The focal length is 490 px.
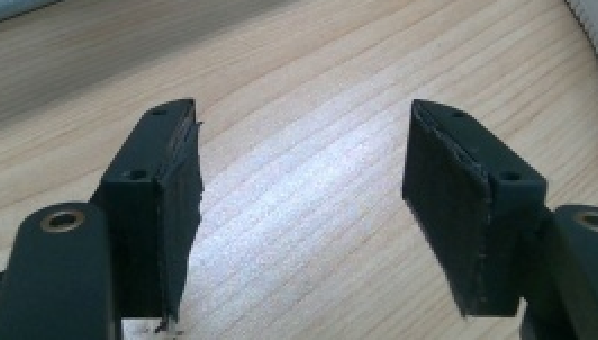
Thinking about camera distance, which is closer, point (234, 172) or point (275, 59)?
point (234, 172)

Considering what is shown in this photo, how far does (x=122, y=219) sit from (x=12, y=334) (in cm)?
2.7

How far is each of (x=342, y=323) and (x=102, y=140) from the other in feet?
0.308

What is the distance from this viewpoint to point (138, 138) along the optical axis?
8.9cm

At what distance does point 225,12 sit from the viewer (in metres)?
0.195

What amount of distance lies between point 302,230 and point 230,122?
4.6 cm

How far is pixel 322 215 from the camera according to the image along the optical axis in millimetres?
159

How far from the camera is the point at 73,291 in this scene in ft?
0.195

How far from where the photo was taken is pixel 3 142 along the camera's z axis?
0.480 feet

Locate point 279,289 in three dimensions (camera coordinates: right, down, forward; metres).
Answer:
(-0.006, 0.035, 0.144)

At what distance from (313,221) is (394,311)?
0.118 ft

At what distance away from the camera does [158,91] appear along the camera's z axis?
0.169 meters

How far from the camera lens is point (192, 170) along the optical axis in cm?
10.0

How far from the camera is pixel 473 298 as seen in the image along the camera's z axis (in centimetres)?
8.7

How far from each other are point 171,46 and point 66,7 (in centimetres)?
4.4

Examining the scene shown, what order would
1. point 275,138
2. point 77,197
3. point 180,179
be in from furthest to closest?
point 275,138 → point 77,197 → point 180,179

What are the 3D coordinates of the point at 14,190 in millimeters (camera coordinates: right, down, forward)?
(-85, 6, 140)

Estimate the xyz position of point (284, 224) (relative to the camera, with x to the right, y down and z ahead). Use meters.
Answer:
(-0.005, 0.017, 0.155)

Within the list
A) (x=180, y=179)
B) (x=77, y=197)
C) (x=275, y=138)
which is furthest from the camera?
(x=275, y=138)

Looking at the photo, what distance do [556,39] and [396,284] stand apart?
0.155 meters

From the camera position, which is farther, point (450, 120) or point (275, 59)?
point (275, 59)

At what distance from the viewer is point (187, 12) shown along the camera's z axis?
0.624ft

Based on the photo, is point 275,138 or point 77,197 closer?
point 77,197
